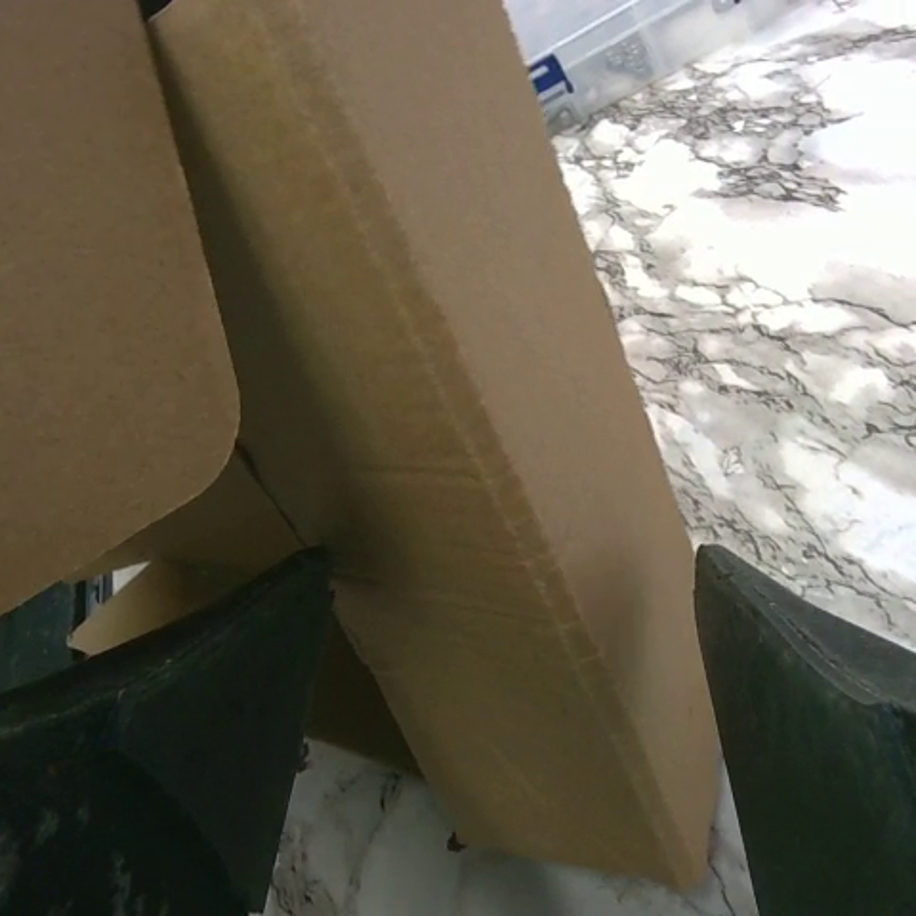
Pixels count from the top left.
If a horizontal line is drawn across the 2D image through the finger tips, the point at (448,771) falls below it.
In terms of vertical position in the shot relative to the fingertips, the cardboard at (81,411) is further up.
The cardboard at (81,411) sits 8.3 cm from the gripper's fingertips.
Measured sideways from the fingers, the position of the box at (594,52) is 3.8 cm right.
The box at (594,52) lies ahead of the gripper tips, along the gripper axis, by 34.6 cm.
